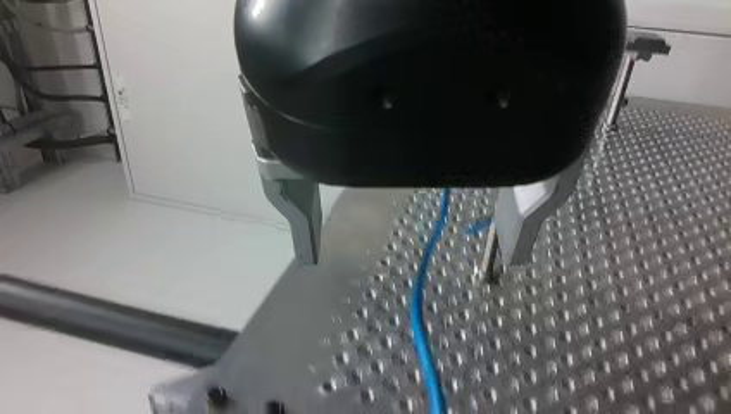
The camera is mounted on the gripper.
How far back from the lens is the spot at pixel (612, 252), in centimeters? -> 40 cm
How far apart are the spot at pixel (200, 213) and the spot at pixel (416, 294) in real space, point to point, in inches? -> 59 in
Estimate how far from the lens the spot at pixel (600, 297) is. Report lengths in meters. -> 0.35 m
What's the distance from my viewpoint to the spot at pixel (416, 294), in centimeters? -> 34 cm
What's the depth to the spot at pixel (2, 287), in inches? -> 14 in
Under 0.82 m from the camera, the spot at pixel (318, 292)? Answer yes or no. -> Yes
